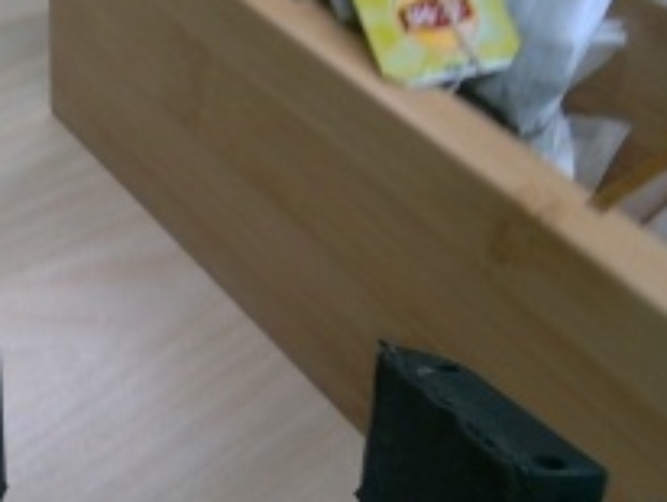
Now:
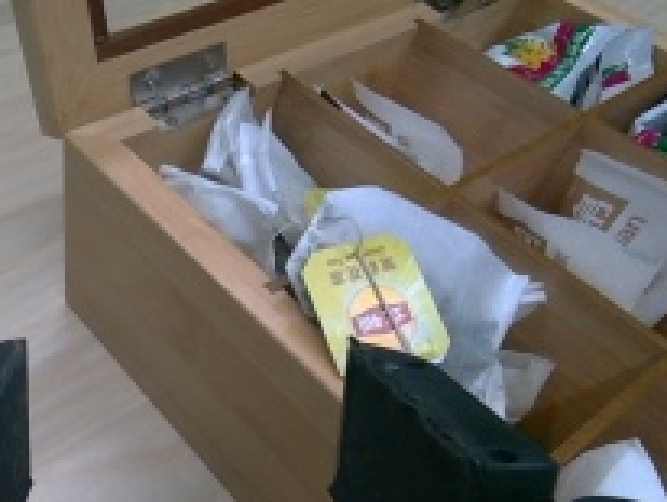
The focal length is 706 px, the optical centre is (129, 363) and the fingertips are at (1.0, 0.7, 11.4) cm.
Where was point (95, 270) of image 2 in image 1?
[84, 49]
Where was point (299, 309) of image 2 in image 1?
[333, 13]
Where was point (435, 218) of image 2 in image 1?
out of view
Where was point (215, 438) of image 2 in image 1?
[221, 231]
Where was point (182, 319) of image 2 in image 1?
[185, 70]
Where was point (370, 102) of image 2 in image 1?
out of view
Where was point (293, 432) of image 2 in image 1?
[327, 184]
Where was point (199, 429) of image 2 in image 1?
[200, 224]
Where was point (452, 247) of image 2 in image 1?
out of view
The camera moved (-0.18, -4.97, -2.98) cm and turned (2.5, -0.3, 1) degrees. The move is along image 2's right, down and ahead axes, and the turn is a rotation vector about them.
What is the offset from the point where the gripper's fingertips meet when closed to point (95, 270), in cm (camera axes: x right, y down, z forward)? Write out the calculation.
Same point in image 1: (84, 49)
Lens distortion: small
With the camera's turn undone = (84, 49) rotated by (-2.5, 0.3, -1) degrees = (83, 86)
Disparity in y = 86 - 270 = -184 px
Pixels from centre = 86 - 363 = -277 px
Depth = (focal length * move down - pixels from centre * move ahead) / disparity = (706 * (-4.97) - (-277) * (-2.98)) / (-184) = (-3508.82 - 825.46) / (-184) = -4334.28 / (-184) = 23.6 cm
Right of the camera = (x - centre x) * depth / focal length = (95 - 129) * 23.6 / 706 = -1.1 cm
Down from the camera = (y - centre y) * depth / focal length = (270 - 363) * 23.6 / 706 = -3.1 cm
From the fingertips = (right, down, depth) - fingertips = (-1.1, -3.1, 23.6) - (1.0, 0.7, 11.4) = (-2.1, -3.8, 12.2) cm
Is that point where the fingertips would close? no
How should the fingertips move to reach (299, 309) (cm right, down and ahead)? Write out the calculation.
Same point in image 1: (333, 13)
Lens distortion: small
With the camera's turn undone = (333, 13) rotated by (-2.5, 0.3, -1) degrees = (327, 47)
Disparity in y = 47 - 309 = -262 px
Pixels from centre = 47 - 363 = -316 px
Depth = (focal length * move down - pixels from centre * move ahead) / disparity = (706 * (-4.97) - (-316) * (-2.98)) / (-262) = (-3508.82 - 941.68) / (-262) = -4450.5 / (-262) = 17.0 cm
Right of the camera = (x - centre x) * depth / focal length = (299 - 129) * 17.0 / 706 = 4.1 cm
Down from the camera = (y - centre y) * depth / focal length = (309 - 363) * 17.0 / 706 = -1.3 cm
From the fingertips = (right, down, depth) - fingertips = (4.1, -1.3, 17.0) - (1.0, 0.7, 11.4) = (3.1, -2.0, 5.6) cm
Is that point where the fingertips would close? no
